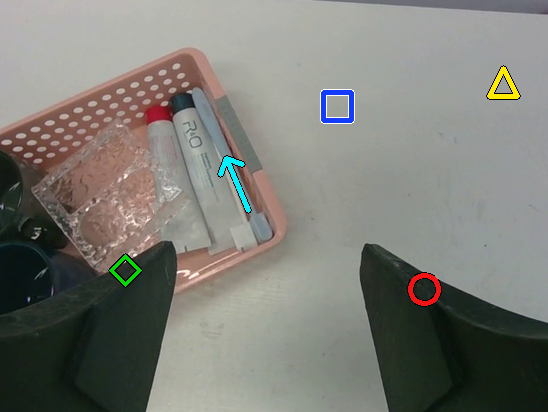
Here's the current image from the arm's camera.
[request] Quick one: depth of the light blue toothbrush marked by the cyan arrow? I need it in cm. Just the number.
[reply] 39.8
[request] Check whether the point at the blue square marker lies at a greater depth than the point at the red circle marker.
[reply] Yep
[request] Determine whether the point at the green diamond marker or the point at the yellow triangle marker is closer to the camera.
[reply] point at the green diamond marker
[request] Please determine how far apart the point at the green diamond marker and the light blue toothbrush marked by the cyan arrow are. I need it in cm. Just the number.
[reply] 29.5
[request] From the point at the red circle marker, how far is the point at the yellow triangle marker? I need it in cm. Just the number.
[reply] 44.7
